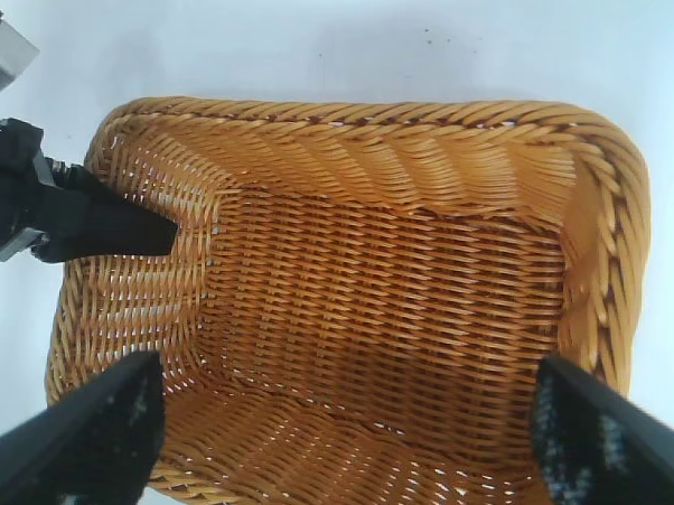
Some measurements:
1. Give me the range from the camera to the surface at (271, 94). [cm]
36.1
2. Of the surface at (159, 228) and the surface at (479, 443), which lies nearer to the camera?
surface at (479, 443)
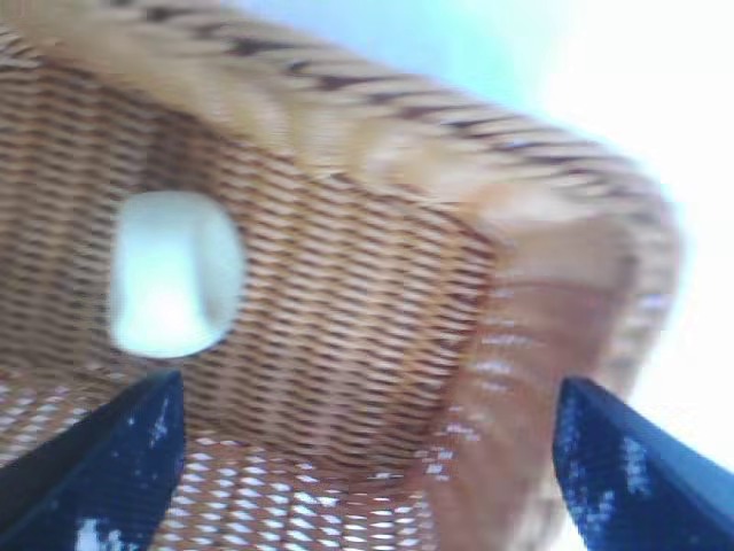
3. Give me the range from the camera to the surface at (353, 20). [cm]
23.0
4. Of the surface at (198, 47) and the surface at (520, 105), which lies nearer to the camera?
surface at (198, 47)
